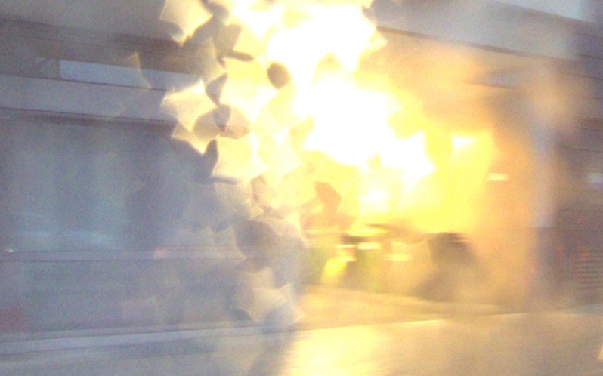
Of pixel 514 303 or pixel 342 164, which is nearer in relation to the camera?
pixel 514 303

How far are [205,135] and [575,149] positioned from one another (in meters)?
6.17

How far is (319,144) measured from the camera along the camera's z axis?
15249 mm

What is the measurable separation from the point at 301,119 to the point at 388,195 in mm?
5106

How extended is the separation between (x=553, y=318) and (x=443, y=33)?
416 cm

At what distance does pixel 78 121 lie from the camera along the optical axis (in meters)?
7.57

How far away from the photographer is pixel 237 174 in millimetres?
8761

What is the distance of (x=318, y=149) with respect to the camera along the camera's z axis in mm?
15261

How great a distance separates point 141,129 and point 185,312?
1.97 meters

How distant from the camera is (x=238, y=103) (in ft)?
26.4

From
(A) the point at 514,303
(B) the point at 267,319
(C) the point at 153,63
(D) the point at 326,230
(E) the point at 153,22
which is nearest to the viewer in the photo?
(E) the point at 153,22

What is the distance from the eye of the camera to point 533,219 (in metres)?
11.2

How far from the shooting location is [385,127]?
44.7 feet

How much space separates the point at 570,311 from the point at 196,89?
6465mm

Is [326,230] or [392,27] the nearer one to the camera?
[392,27]

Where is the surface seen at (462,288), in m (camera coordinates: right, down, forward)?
(2.48, 1.51, 11.98)

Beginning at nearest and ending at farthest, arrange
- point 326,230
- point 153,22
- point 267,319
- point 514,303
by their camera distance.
point 153,22 → point 267,319 → point 514,303 → point 326,230

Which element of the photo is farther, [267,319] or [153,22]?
[267,319]

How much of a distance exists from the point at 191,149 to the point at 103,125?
1.10m

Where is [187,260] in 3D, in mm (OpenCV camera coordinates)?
(-1284, 781, 8189)

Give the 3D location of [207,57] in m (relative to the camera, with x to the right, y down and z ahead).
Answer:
(-1.09, -1.44, 8.53)

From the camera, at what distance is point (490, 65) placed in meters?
9.70

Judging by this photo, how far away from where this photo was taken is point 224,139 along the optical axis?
8583 millimetres
